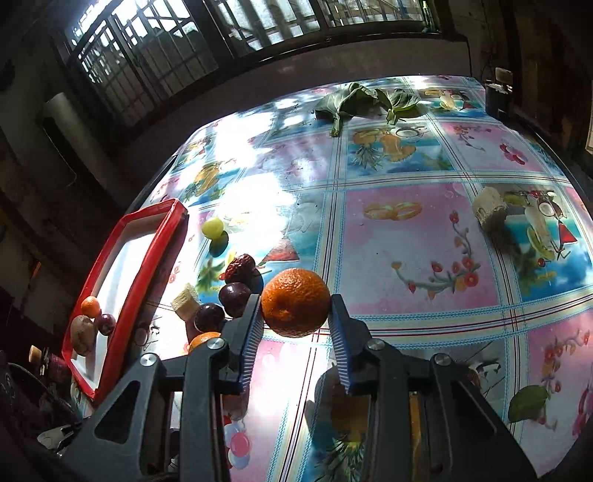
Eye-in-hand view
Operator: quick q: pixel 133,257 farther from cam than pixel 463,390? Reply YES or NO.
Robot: YES.
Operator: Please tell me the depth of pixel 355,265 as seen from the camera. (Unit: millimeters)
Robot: Approximately 168 mm.
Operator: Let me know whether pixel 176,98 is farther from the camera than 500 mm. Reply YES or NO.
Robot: YES.
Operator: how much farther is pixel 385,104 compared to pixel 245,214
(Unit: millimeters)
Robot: Approximately 51 mm.
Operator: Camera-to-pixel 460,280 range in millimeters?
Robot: Approximately 128 mm.
